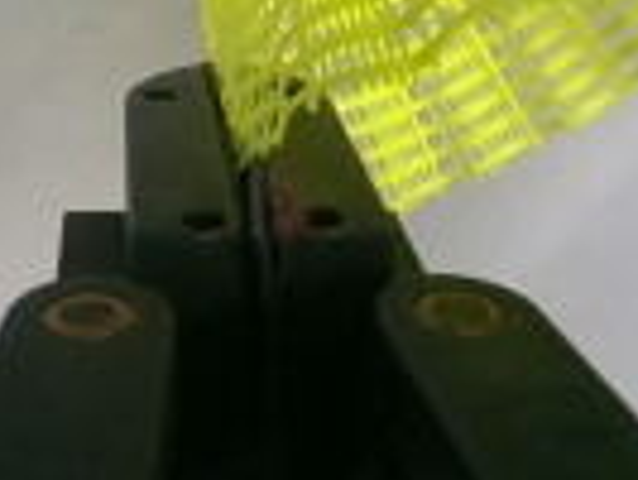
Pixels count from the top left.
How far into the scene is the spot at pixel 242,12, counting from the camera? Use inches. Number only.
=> 3.9
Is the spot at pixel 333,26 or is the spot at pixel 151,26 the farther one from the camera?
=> spot at pixel 151,26
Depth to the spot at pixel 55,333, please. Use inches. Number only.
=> 3.0
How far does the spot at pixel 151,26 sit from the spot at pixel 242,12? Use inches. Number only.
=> 2.4
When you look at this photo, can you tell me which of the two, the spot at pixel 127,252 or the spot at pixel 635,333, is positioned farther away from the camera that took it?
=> spot at pixel 635,333
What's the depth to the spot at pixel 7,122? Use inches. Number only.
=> 6.0
